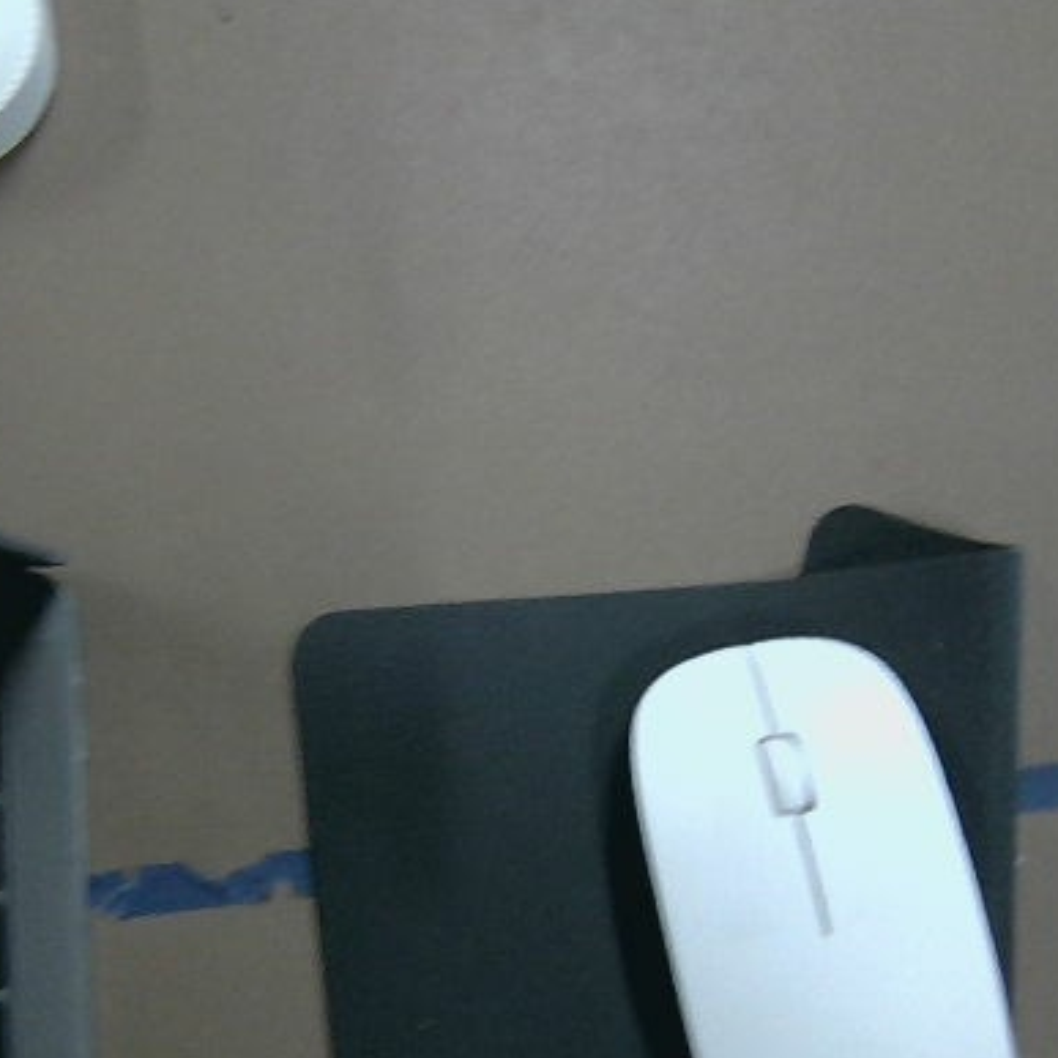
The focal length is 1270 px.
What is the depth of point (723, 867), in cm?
23.8
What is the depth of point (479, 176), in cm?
27.7
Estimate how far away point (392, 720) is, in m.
0.260
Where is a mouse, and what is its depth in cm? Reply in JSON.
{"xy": [826, 928], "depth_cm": 23.5}
